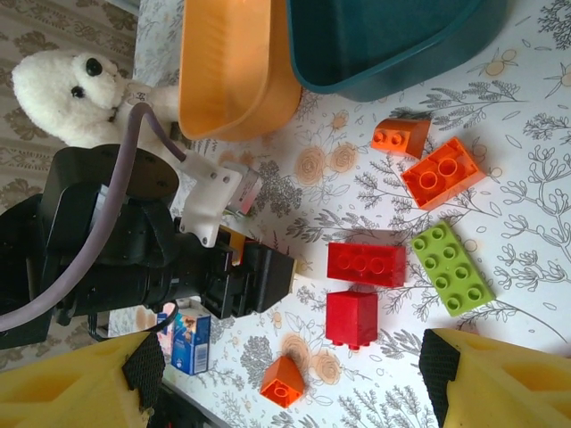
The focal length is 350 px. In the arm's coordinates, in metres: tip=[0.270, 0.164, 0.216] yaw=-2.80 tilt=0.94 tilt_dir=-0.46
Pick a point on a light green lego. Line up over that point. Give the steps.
Light green lego: at (462, 290)
Spot straight below the gripper: (491, 300)
Gap right in the image: about -0.018 m
Gap up in the image: about 0.007 m
Image right, in the arm's axes = (cos(yaw), sin(yaw)) = (cos(-2.80), sin(-2.80)) = (-0.942, -0.335)
Image up, in the arm's axes = (-sin(yaw), cos(yaw)) = (0.335, -0.942)
Move = gap right * image right + gap up * image up = -0.018 * (-0.942, -0.335) + 0.007 * (0.335, -0.942) = (0.019, -0.001) m
Goal = tip + move = (0.270, 0.164) + (0.019, -0.001) = (0.289, 0.163) m
Distance to move = sqrt(0.019^2 + (-0.001)^2) = 0.019 m
Lined up before moving (within 0.02 m)? 0.019 < 0.02, so yes
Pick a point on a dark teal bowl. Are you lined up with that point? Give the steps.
Dark teal bowl: at (358, 49)
Spot straight below the gripper: (491, 300)
Gap right in the image: about -0.088 m
Gap up in the image: about 0.231 m
Image right, in the arm's axes = (cos(yaw), sin(yaw)) = (cos(-2.80), sin(-2.80)) = (-0.942, -0.335)
Image up, in the arm's axes = (-sin(yaw), cos(yaw)) = (0.335, -0.942)
Move = gap right * image right + gap up * image up = -0.088 * (-0.942, -0.335) + 0.231 * (0.335, -0.942) = (0.160, -0.188) m
Goal = tip + move = (0.270, 0.164) + (0.160, -0.188) = (0.430, -0.024) m
Distance to move = sqrt(0.160^2 + (-0.188)^2) = 0.247 m
Lined up (within 0.02 m)? 0.247 >= 0.02, so no
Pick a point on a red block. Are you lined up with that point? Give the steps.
Red block: at (376, 265)
Spot straight below the gripper: (491, 300)
Gap right in the image: about -0.078 m
Gap up in the image: about 0.027 m
Image right, in the arm's axes = (cos(yaw), sin(yaw)) = (cos(-2.80), sin(-2.80)) = (-0.942, -0.335)
Image up, in the arm's axes = (-sin(yaw), cos(yaw)) = (0.335, -0.942)
Move = gap right * image right + gap up * image up = -0.078 * (-0.942, -0.335) + 0.027 * (0.335, -0.942) = (0.083, 0.001) m
Goal = tip + move = (0.270, 0.164) + (0.083, 0.001) = (0.353, 0.165) m
Distance to move = sqrt(0.083^2 + 0.001^2) = 0.083 m
Lined up (within 0.02 m)? 0.083 >= 0.02, so no
